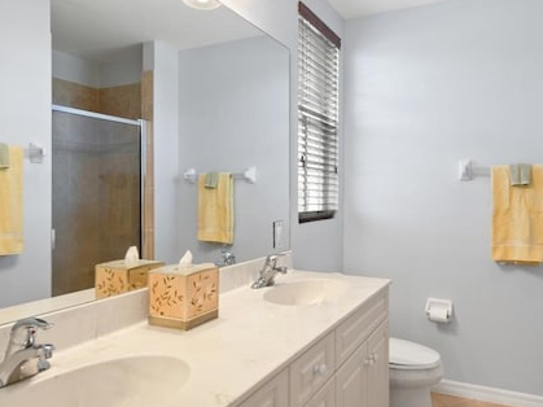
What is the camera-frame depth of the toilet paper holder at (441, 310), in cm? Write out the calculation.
Edges: (424, 309), (453, 309)
Real size across the view ~ 17.6 cm
Size in pixels = 453 - 424 = 29 px
Focal length ~ 390 px
Depth = focal length * real size / size in pixels = 390 * 17.6 / 29 = 236.7 cm
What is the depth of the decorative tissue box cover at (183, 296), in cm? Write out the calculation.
Edges: (148, 296), (219, 296)
Real size across the view ~ 20.7 cm
Size in pixels = 219 - 148 = 71 px
Depth = focal length * real size / size in pixels = 390 * 20.7 / 71 = 113.7 cm
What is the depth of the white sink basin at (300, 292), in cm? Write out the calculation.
Edges: (262, 296), (347, 289)
Real size across the view ~ 37.7 cm
Size in pixels = sqrt((347 - 262)**2 + (296 - 289)**2) = 85 px
Depth = focal length * real size / size in pixels = 390 * 37.7 / 85 = 173.0 cm
